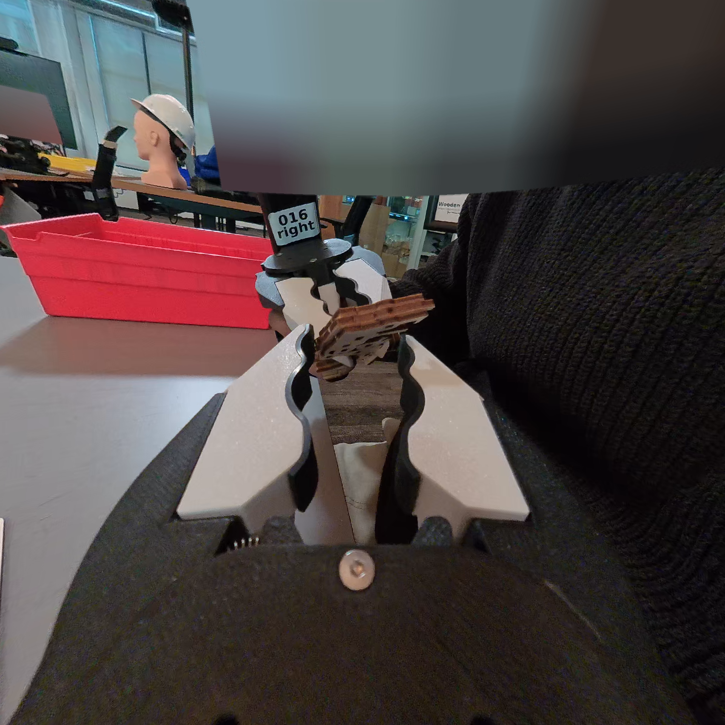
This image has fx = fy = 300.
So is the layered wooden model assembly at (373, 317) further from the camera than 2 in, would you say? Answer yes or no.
yes

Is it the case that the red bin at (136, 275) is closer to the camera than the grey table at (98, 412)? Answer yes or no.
no

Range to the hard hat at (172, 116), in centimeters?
138.8 cm

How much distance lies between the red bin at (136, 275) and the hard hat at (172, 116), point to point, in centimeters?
155.4 cm

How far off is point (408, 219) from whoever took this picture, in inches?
192.4 in

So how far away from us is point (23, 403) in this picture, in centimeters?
24.7 cm

